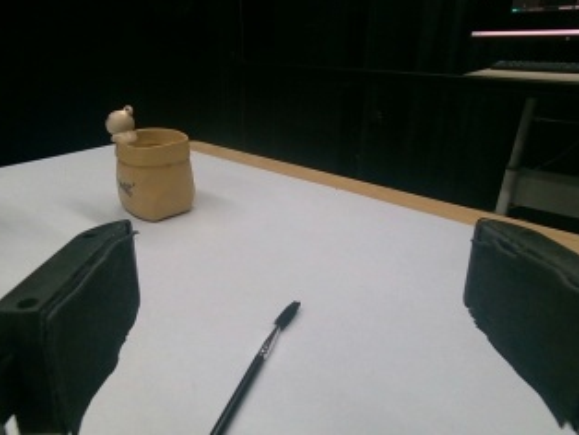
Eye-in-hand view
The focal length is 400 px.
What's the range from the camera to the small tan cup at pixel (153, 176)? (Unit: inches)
roughly 15.0 in
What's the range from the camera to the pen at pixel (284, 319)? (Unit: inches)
roughly 10.2 in
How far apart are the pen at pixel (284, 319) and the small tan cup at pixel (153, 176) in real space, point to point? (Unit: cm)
roughly 20.0 cm
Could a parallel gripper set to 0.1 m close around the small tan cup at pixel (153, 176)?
yep
